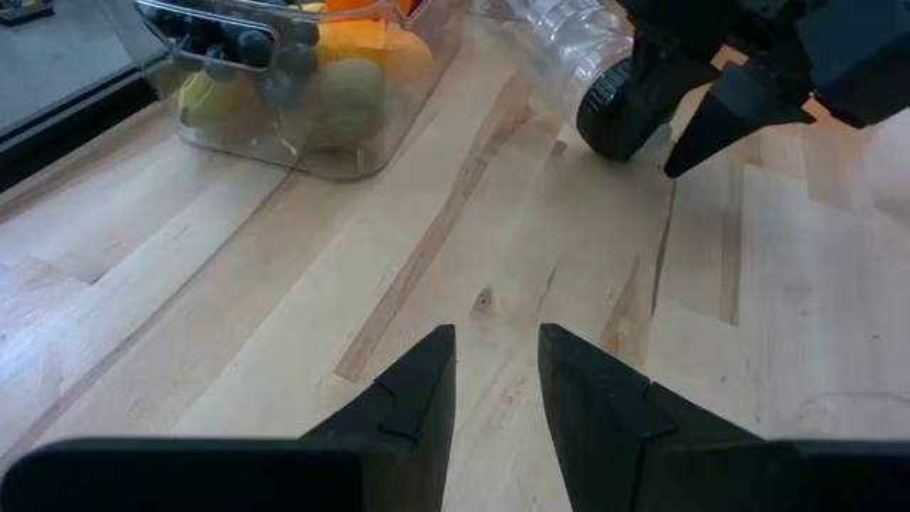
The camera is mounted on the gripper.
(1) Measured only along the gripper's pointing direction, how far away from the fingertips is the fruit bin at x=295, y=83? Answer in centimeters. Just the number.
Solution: 16.7
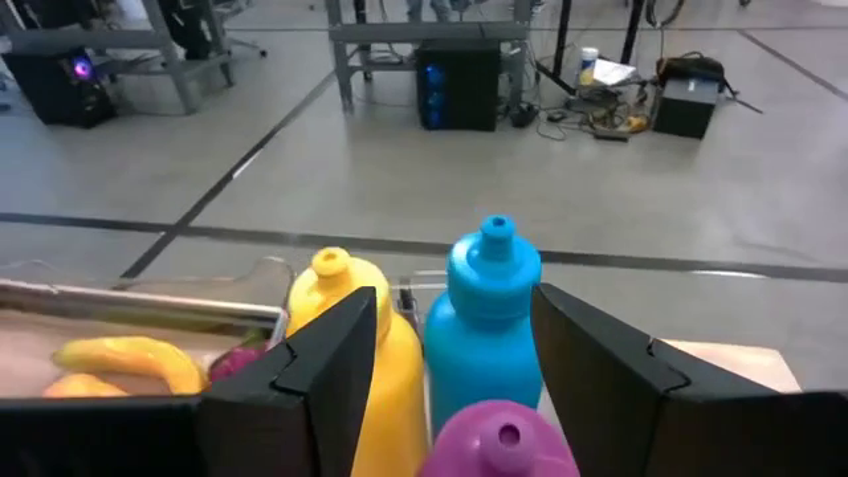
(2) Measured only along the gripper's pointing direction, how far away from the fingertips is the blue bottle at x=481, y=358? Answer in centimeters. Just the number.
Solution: 8.9
